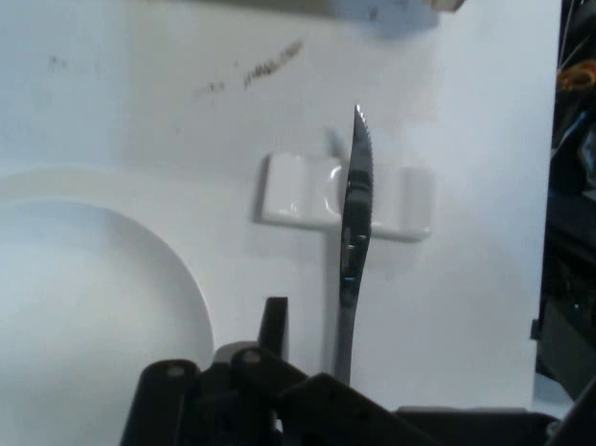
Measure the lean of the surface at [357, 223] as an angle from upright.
83 deg
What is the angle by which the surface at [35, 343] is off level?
0 deg
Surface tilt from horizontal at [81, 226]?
33 deg
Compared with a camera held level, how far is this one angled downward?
82 deg
